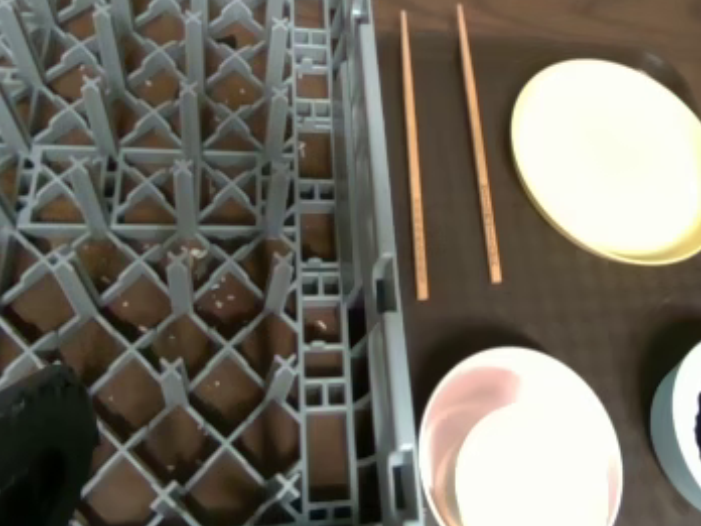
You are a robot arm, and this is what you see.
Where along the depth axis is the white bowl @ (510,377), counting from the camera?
The depth is 0.394 m.
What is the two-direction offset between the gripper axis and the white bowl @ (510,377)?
Move 0.074 m to the right and 0.213 m down.
